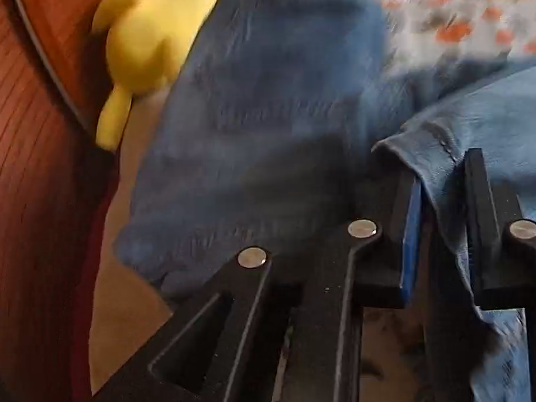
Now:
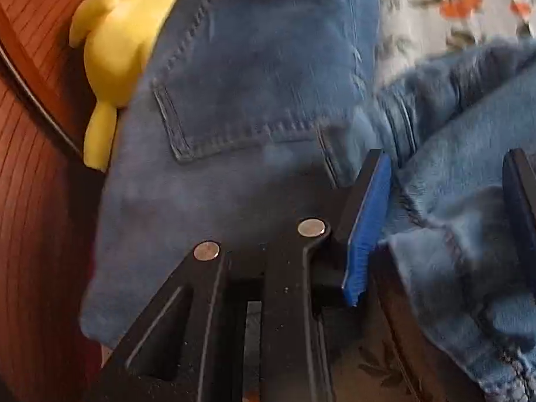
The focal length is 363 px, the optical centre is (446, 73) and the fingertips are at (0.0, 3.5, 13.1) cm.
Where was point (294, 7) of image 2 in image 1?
[318, 22]
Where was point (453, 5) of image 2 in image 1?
[448, 31]
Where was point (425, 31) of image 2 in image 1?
[422, 50]
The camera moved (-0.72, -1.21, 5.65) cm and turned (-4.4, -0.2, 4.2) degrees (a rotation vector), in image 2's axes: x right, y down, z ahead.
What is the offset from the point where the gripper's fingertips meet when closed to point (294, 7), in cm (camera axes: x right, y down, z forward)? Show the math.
In image 1: (318, 22)
Lens distortion: too large to triangulate
Estimated depth ≈ 20.7 cm
Right of the camera ≈ -9.4 cm
Down from the camera ≈ -4.0 cm
Offset = (right, down, depth) - fingertips = (-9.4, -4.0, 20.7) - (0.0, 3.5, 13.1) = (-9.4, -7.5, 7.6) cm
Would the fingertips close on that exact spot? no
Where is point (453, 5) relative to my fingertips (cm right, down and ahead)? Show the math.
In image 1: (448, 31)
Lens distortion: small
Corrected for the turn = (448, 31) rotated by (4.4, 0.2, -4.2) degrees = (445, 2)
Shift in x = 445 - 453 = -8 px, too small to triangulate
Estimated depth ≈ 29.5 cm
Right of the camera = (x - centre x) × depth / focal length = (453 - 446) × 29.5 / 363 = 0.6 cm
Down from the camera = (y - centre y) × depth / focal length = (5 - 73) × 29.5 / 363 = -5.5 cm
Offset = (right, down, depth) - fingertips = (0.6, -5.5, 29.5) - (0.0, 3.5, 13.1) = (0.6, -9.0, 16.4) cm
Would the fingertips close on that exact spot? no
